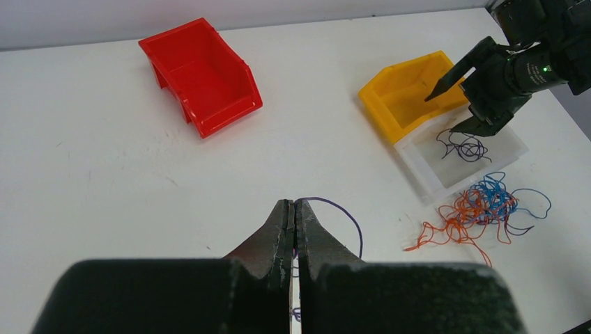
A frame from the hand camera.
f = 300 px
[request] For a 30 cm opening, is the red bin @ (205, 76) narrow enough? True or false?
[reply] true
[request] Range to the red bin @ (205, 76), in centimetres? Leave out the unit.
[reply] 56.0
[request] what length is the red bin @ (205, 76)
[centimetres] Leave out the unit.
[reply] 18.2
[request] How long would a straight line from the red bin @ (205, 76) to the yellow bin @ (392, 95) be, in centimetres? Leave out the unit.
[reply] 36.2
